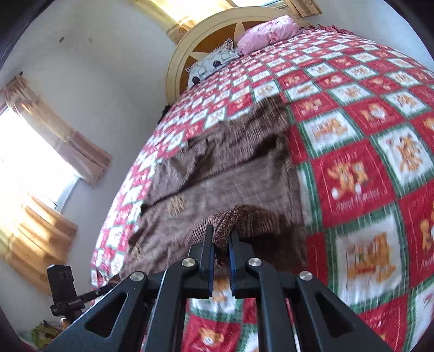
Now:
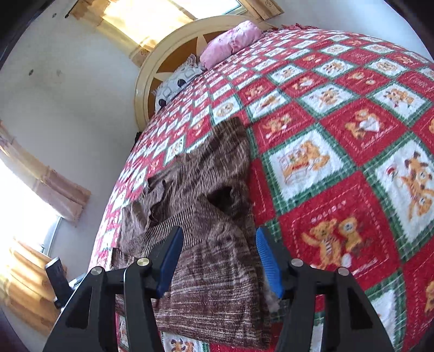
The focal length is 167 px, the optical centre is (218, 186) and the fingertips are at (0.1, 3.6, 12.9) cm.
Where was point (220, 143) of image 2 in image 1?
[264, 112]
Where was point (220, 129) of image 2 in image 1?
[265, 102]
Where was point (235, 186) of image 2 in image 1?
[280, 136]
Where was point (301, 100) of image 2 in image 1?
[330, 91]
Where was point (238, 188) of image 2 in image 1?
[282, 138]
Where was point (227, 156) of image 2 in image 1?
[270, 121]
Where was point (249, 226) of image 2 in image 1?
[289, 163]
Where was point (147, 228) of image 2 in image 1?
[187, 178]
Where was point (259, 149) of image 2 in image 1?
[296, 119]
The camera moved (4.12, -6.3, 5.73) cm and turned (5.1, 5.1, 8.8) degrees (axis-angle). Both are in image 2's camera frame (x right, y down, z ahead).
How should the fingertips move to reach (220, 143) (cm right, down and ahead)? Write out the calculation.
Same point in image 1: (264, 112)
Lens distortion: too large to triangulate
Depth by eye ≈ 26.6 cm
Right of the camera = (x - centre x) · depth / focal length = (220 - 218) · 26.6 / 167 = 0.3 cm
Down from the camera = (y - centre y) · depth / focal length = (143 - 186) · 26.6 / 167 = -6.8 cm
From the fingertips = (right, down, depth) - fingertips = (0.3, -6.8, 26.6) - (0.1, 3.6, 12.9) = (0.2, -10.4, 13.7) cm
Is that point where the fingertips would close? no
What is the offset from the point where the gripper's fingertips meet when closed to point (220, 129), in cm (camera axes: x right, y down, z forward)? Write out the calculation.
Same point in image 1: (265, 102)
Lens distortion: too large to triangulate
Depth by eye ≈ 27.0 cm
Right of the camera ≈ 0.4 cm
Down from the camera ≈ -9.6 cm
From the fingertips = (right, down, depth) - fingertips = (0.4, -9.6, 27.0) - (0.1, 3.6, 12.9) = (0.3, -13.2, 14.1) cm
Is that point where the fingertips would close? no
